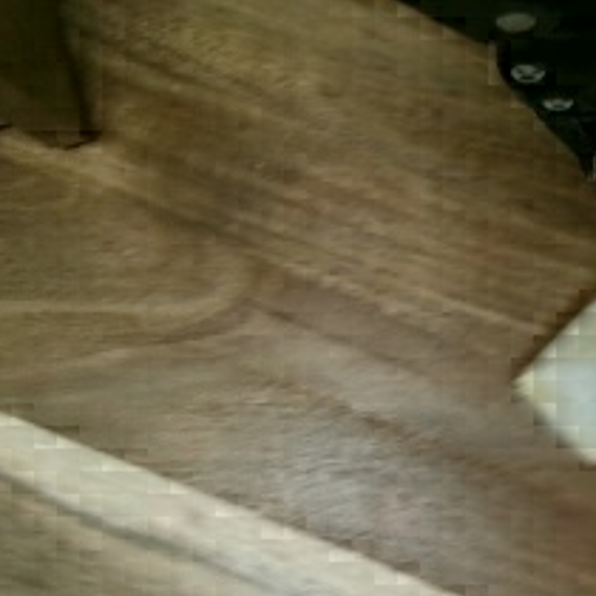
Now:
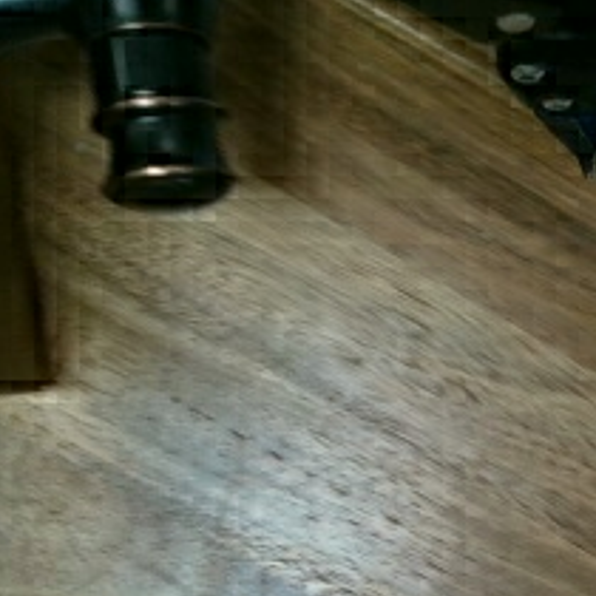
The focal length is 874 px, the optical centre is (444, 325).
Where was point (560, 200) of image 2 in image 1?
out of view
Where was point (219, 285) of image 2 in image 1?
[218, 46]
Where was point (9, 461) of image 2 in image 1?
[68, 207]
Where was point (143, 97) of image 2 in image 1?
out of view
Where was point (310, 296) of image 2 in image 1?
[293, 46]
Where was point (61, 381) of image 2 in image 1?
[98, 136]
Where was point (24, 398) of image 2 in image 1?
[73, 156]
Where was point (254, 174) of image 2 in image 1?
out of view
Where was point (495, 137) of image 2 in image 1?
out of view
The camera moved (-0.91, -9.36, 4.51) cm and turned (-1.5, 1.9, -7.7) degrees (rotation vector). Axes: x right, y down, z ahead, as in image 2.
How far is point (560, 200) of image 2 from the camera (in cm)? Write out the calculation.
Match in image 1: out of view, so can't triangulate
Depth ~ 23.0 cm
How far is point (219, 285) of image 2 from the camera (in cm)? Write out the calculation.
Match in image 1: (218, 46)
Lens distortion: small
With the camera's turn undone = (218, 46) rotated by (1.5, -1.9, 7.7) degrees = (226, -12)
Shift in y = -12 - 285 = -297 px
Pixels from centre = -12 - 325 = -337 px
Depth = (focal length * move down - pixels from centre * move ahead) / shift = (874 * (-9.36) - (-337) * 4.51) / (-297) = (-8180.64 - (-1519.87)) / (-297) = -6660.77 / (-297) = 22.4 cm
